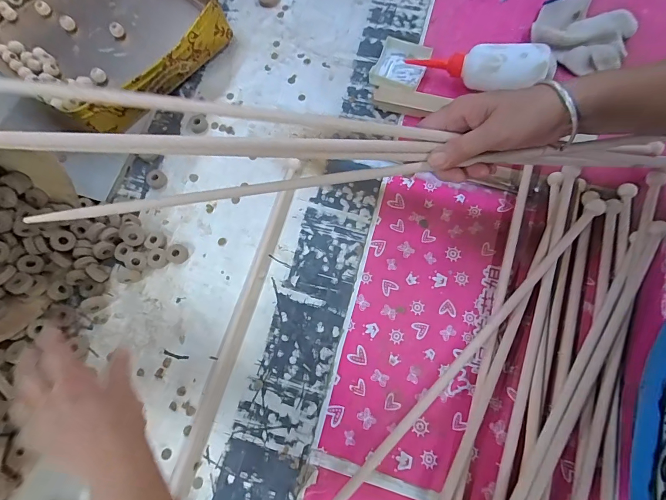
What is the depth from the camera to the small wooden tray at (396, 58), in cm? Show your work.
Edges: (377, 60), (424, 73)
True span parallel to the image plane: about 7.2 cm
Span in the image = sqrt((424 - 377)^2 + (73 - 60)^2) = 49 px
Focal length: about 350 px
Distance from the camera = focal length * true span / span in the image = 350 * 7.2 / 49 = 51.4 cm
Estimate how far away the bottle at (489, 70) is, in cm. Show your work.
Edges: (405, 62), (552, 52)
True span parallel to the image plane: about 20.5 cm
Span in the image = sqrt((552 - 405)^2 + (62 - 52)^2) = 147 px
Distance from the camera = focal length * true span / span in the image = 350 * 20.5 / 147 = 48.8 cm
